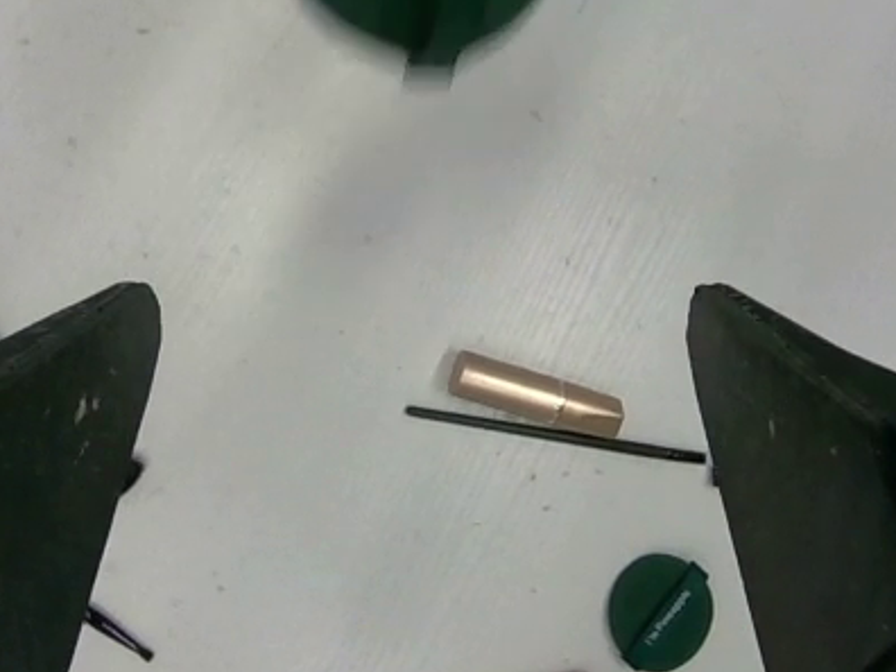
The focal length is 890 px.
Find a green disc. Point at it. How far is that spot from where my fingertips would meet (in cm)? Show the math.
Where the fingertips would meet: pixel (419, 303), depth ≈ 14.9 cm
Green disc: pixel (661, 602), depth ≈ 40.3 cm
Ahead = object depth − fingertip depth = 40.3 − 14.9 = 25.4 cm
Right of the fingertips ≈ 10.1 cm
Down from the fingertips ≈ 16.5 cm
Total distance = √(ahead² + right² + down²) = √(25.4² + 10.1² + 16.5²) = 31.9 cm
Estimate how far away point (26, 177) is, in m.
0.376
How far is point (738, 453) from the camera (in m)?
0.124
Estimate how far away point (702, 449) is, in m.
0.424
